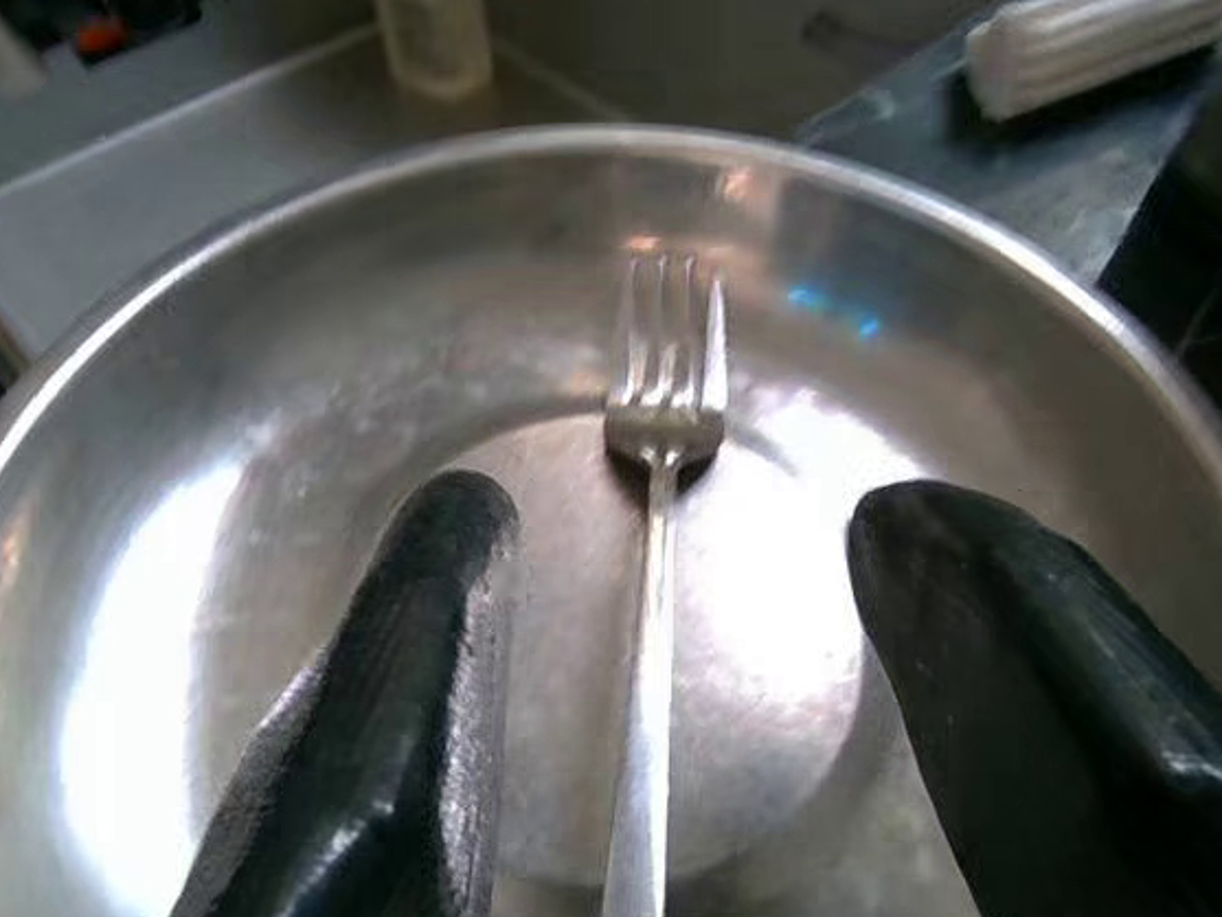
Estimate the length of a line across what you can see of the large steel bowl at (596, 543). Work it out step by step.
Physical span ≈ 13.1 cm
Endpoints: (595, 128), (597, 900)
Apparent span = √((597 − 595)² + (900 − 128)²) = 772 px
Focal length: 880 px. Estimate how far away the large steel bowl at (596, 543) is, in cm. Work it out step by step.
Distance = focal length × physical span / apparent span = 880 × 13.1 / 772 = 14.9 cm
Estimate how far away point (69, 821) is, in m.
0.115
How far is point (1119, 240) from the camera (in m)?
0.206
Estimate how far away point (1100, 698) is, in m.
0.061
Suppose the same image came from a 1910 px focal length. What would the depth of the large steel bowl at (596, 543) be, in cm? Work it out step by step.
Distance = focal length × physical span / apparent span = 1910 × 13.1 / 772 = 32.4 cm
